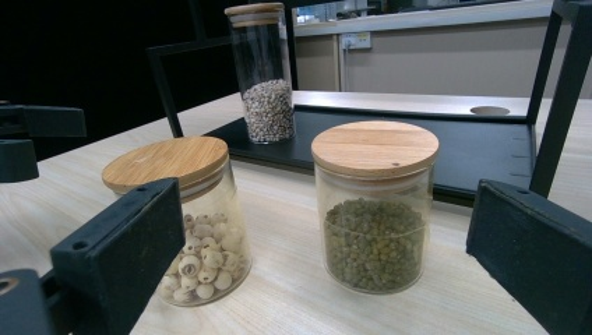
what is distance of point (453, 173) to the camera -> 12.2 inches
Which one's nearer, point (246, 43) or point (451, 74)? -> Point (246, 43)
Along the optical axis, what's the offset from point (578, 205) to point (457, 164)? -> 2.5 inches
How far into the scene is point (534, 108), counting from the camera? -> 15.6 inches
Estimate the camera's range to point (487, 16). -> 59.7 inches
